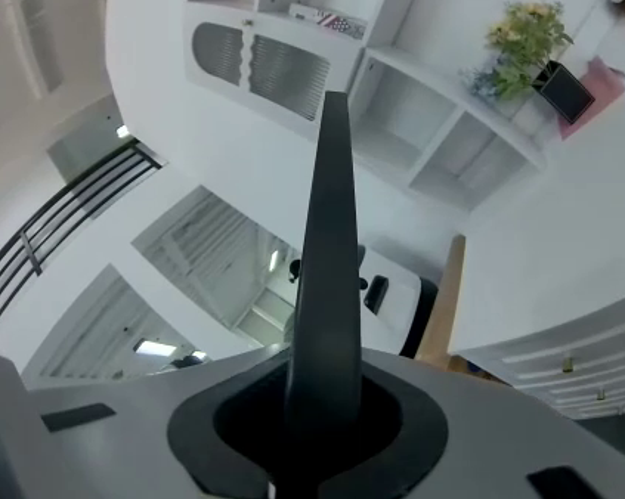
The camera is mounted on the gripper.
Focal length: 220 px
lens-to-point (412, 247) distance = 1.1 metres
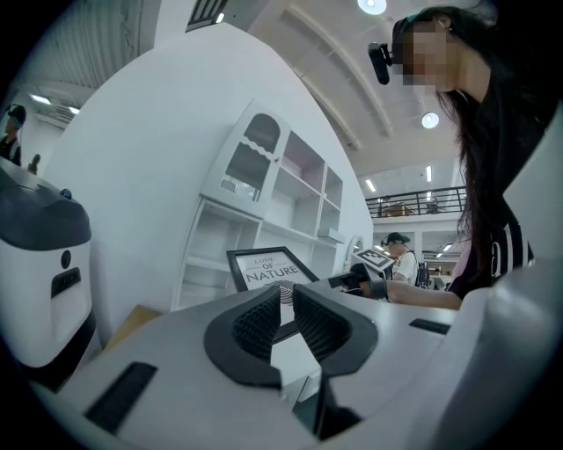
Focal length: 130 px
lens-to-point (310, 131) distance = 1.3 metres
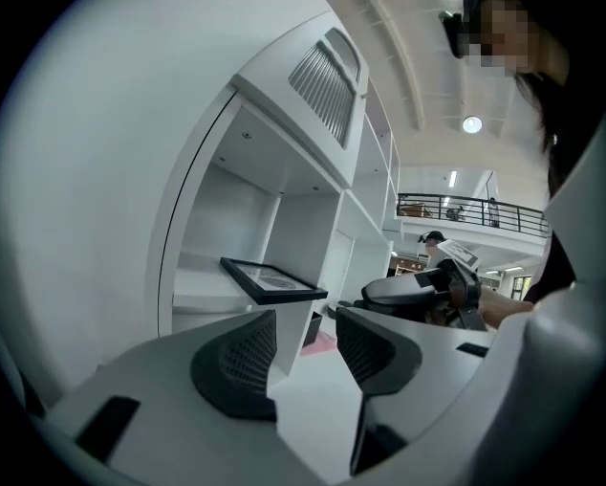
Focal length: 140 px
lens-to-point (396, 163) distance = 0.9 metres
